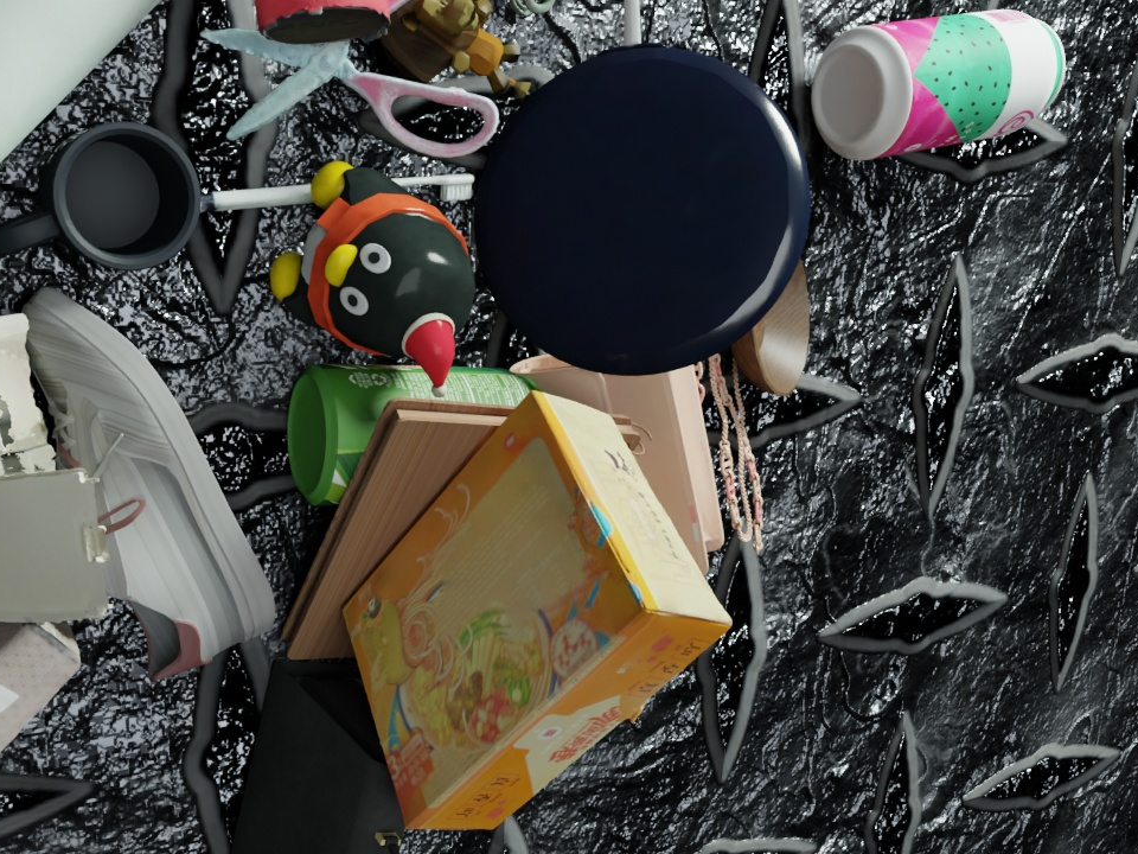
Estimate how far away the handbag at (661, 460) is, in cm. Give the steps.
Endpoints: (514, 364), (707, 568)
Physical size ≈ 19.7 cm
Apparent size = sqrt((707 - 514)^2 + (568 - 364)^2) = 281 px
Focal length ≈ 1090 px
Depth = focal length * physical size / apparent size = 1090 * 19.7 / 281 = 76.4 cm
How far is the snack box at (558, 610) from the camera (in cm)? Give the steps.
Endpoints: (387, 767), (663, 508)
Physical size ≈ 20.3 cm
Apparent size = sqrt((663 - 387)^2 + (767 - 508)^2) = 378 px
Depth = focal length * physical size / apparent size = 1090 * 20.3 / 378 = 58.5 cm
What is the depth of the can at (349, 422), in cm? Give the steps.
Endpoints: (302, 495), (521, 375)
Physical size ≈ 15.1 cm
Apparent size = sqrt((521 - 302)^2 + (495 - 375)^2) = 250 px
Depth = focal length * physical size / apparent size = 1090 * 15.1 / 250 = 65.8 cm
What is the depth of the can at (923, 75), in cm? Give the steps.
Endpoints: (812, 102), (1064, 59)
Physical size ≈ 18.0 cm
Apparent size = sqrt((1064 - 812)^2 + (102 - 59)^2) = 256 px
Depth = focal length * physical size / apparent size = 1090 * 18.0 / 256 = 76.6 cm
